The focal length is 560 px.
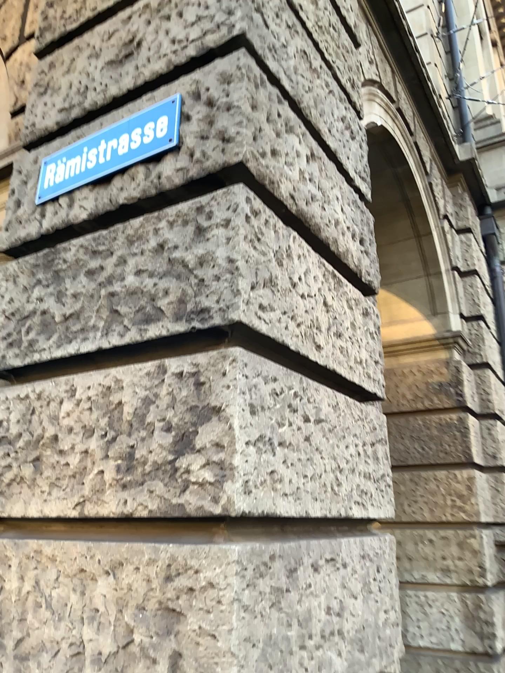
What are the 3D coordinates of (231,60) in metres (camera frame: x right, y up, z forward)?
(-0.07, 0.91, 1.88)

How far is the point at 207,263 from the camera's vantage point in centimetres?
164

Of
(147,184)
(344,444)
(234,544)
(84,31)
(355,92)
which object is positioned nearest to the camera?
(234,544)

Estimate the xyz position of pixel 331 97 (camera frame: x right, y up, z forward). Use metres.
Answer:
(0.38, 1.09, 2.62)

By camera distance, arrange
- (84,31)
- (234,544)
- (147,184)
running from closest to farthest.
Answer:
1. (234,544)
2. (147,184)
3. (84,31)

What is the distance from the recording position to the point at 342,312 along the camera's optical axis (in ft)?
7.33

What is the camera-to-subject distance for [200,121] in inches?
72.0

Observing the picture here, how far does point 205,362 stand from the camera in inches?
61.3

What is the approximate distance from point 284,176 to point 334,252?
0.45 metres

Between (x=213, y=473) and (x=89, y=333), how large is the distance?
2.28 ft

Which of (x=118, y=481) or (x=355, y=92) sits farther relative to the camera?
(x=355, y=92)

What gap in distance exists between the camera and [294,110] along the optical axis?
217cm

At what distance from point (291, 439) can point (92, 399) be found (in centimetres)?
63

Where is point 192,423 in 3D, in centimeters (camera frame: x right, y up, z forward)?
(-16, -25, 151)

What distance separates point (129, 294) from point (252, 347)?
1.42 feet

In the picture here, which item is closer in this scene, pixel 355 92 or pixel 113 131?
pixel 113 131

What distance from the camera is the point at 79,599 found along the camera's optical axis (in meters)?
1.55

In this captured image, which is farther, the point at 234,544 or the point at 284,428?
the point at 284,428

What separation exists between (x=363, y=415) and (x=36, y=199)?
1553 millimetres

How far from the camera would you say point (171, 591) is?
1389 millimetres

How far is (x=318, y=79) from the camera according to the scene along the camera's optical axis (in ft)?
8.11

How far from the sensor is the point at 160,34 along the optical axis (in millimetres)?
2096

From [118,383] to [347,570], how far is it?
0.97m
